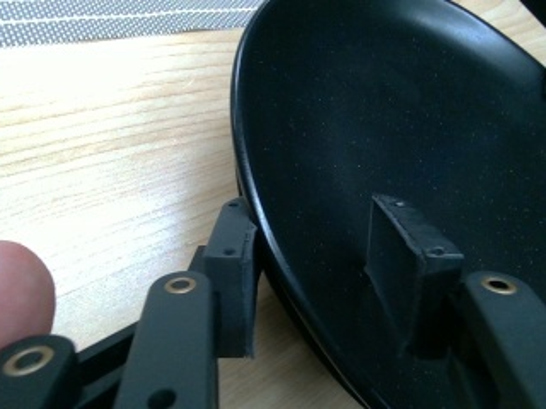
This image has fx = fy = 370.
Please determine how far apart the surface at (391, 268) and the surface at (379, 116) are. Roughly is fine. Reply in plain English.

The distance is about 11 centimeters.

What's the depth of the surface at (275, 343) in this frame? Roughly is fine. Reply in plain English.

Close to 13 centimeters.

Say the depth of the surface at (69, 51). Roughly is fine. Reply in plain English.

Around 15 centimeters.

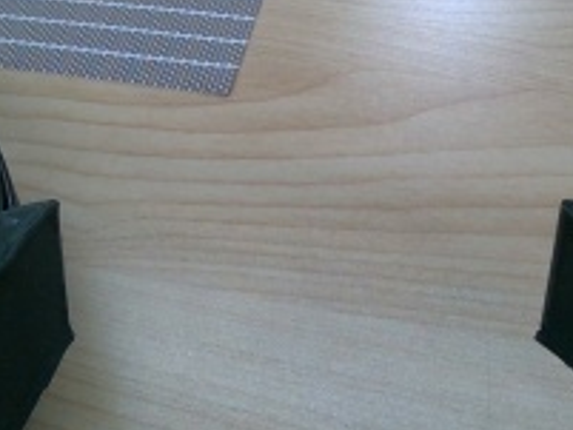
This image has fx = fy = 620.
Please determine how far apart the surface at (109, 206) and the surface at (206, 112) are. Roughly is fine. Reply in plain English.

The distance is about 4 centimeters.

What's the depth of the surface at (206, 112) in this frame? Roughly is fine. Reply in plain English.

Close to 19 centimeters.

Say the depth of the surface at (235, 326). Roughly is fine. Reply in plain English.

Around 15 centimeters.

